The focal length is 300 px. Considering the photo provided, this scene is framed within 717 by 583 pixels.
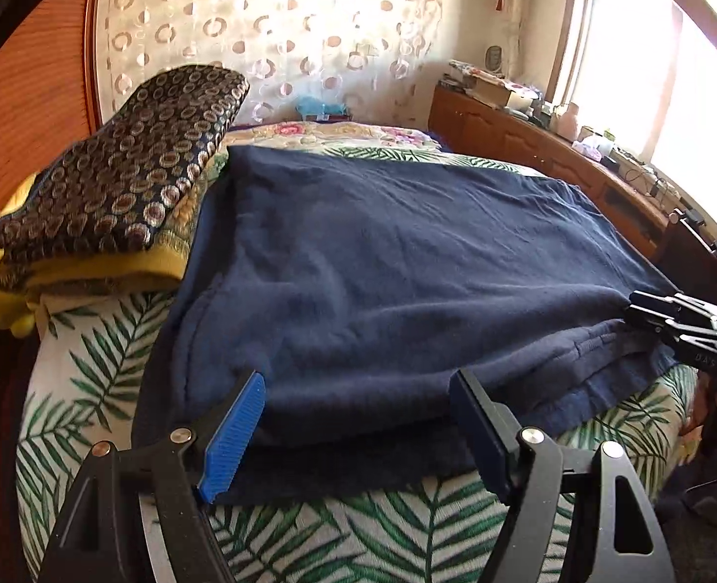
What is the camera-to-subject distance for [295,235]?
193mm

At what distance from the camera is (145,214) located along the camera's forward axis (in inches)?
5.27

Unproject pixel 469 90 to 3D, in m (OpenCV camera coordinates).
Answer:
(0.715, -1.294, 1.552)

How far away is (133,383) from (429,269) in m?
0.20

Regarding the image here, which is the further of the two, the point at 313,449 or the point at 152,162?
the point at 152,162

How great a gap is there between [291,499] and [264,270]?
120 mm

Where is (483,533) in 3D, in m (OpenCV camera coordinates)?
(0.057, 0.108, 0.096)

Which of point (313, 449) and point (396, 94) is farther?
point (396, 94)

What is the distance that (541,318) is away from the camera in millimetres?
170

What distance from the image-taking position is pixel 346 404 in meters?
0.12

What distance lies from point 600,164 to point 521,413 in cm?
155.8

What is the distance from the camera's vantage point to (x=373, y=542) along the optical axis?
0.307ft

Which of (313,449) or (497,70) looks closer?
(313,449)

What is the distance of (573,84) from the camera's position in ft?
3.89

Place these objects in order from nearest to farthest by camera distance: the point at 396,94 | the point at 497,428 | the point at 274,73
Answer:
the point at 497,428 < the point at 274,73 < the point at 396,94

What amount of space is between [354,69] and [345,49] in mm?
155

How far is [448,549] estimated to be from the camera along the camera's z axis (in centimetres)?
9.1

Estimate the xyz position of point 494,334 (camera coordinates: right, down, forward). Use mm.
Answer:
(76, 24, 158)

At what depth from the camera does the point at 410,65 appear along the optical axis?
1629 millimetres

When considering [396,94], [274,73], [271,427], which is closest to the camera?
[271,427]

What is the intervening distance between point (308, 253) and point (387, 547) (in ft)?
0.54

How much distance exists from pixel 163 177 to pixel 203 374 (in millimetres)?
132

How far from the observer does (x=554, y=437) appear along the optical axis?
0.13 meters
